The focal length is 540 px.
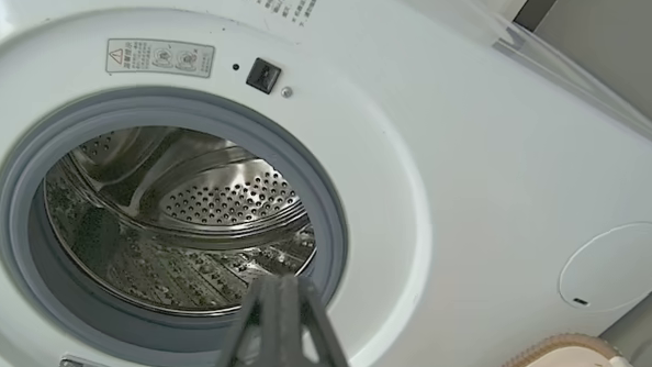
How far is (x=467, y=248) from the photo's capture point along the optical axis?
527 mm

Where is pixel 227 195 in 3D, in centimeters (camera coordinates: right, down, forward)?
(-16.8, 2.0, 92.1)

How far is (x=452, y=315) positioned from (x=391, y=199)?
157 mm

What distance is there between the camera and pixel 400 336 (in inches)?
22.95

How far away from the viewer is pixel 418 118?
0.45 metres

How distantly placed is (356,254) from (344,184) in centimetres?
8.2

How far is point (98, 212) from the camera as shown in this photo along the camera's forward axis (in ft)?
2.83

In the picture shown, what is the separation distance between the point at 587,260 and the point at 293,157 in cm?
30.8

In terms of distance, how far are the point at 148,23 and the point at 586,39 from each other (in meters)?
0.73

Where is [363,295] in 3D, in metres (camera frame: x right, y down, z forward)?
(0.039, 0.118, 0.570)

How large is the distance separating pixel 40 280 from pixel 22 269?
2.2 centimetres

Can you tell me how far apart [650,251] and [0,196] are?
61.8 cm

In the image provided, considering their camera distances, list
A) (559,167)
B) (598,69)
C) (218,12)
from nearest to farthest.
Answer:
(218,12) < (559,167) < (598,69)

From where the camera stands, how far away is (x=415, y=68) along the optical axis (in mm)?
432

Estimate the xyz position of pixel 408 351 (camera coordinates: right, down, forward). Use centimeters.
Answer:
(9.1, 18.6, 59.6)

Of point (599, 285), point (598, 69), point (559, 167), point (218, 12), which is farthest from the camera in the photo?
point (598, 69)

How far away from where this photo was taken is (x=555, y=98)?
45.7 cm

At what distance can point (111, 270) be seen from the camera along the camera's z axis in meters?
0.68

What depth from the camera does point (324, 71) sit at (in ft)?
1.44

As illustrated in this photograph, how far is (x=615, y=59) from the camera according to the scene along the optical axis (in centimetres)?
83.9

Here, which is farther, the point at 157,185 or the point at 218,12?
the point at 157,185

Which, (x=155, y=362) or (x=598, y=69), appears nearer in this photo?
(x=155, y=362)

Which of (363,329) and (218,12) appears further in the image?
(363,329)
